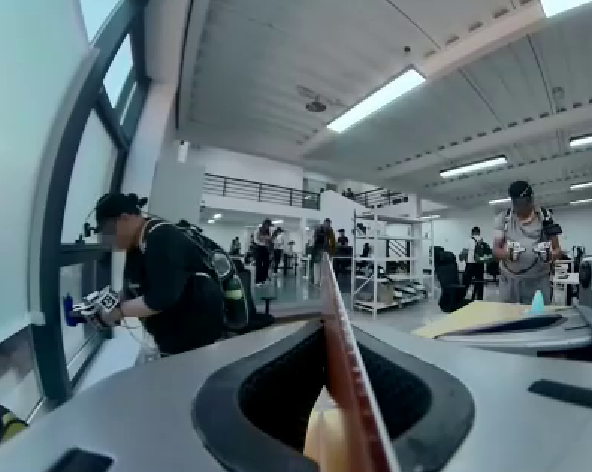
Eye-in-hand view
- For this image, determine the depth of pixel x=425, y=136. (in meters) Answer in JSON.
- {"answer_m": 2.839}
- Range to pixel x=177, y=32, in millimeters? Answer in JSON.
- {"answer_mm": 1161}
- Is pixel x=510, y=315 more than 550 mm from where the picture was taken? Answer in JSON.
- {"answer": true}
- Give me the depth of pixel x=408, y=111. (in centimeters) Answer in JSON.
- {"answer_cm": 231.4}
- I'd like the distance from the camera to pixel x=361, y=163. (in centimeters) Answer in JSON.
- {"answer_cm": 406.5}
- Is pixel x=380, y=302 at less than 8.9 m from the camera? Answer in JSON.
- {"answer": true}
